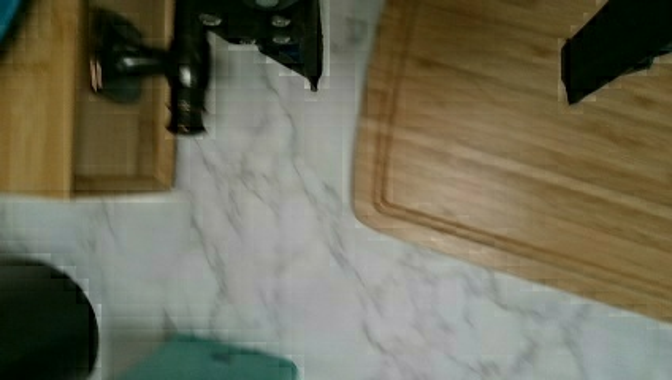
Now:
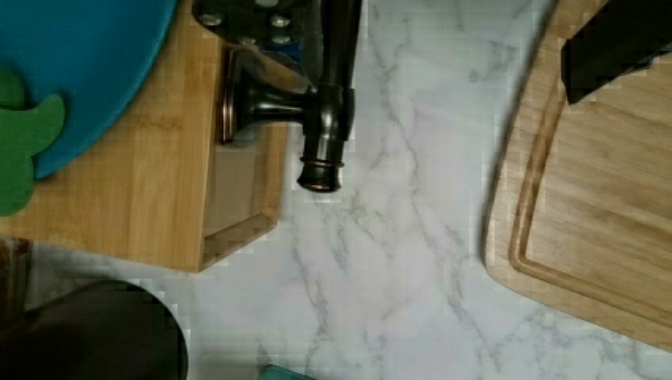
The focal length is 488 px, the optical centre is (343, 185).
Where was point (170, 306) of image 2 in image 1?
[81, 281]
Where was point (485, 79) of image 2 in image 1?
[345, 52]
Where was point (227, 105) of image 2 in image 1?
[95, 58]
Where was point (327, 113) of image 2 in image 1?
[185, 63]
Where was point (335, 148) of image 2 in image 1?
[196, 96]
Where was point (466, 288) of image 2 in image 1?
[345, 238]
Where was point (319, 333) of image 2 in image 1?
[218, 294]
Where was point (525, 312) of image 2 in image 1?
[396, 255]
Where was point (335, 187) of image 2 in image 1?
[199, 129]
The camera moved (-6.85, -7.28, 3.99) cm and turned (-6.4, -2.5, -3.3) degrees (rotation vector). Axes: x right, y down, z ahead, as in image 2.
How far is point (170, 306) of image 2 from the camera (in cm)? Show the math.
In image 1: (81, 281)
Lens distortion: small
With the camera's turn undone = (81, 281) rotated by (6.4, 2.5, 3.3) degrees = (108, 210)
Parallax in y = 210 - 306 = -96 px
Pixels from centre = 210 - 185 = 25 px
Depth = (focal length * move down - pixels from centre * move ahead) / parallax = (488 * (-7.28) - 25 * 3.99) / (-96) = (-3552.64 - 99.75) / (-96) = -3652.39 / (-96) = 38.0 cm
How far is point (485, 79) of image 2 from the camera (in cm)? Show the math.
In image 1: (345, 52)
Lens distortion: small
With the camera's turn undone = (345, 52) rotated by (6.4, 2.5, 3.3) degrees = (376, -8)
Parallax in x = 376 - 485 = -109 px
Pixels from centre = 376 - 343 = 33 px
Depth = (focal length * move right - pixels from centre * move ahead) / parallax = (488 * (-6.85) - 33 * 3.99) / (-109) = (-3342.8 - 131.67) / (-109) = -3474.47 / (-109) = 31.9 cm
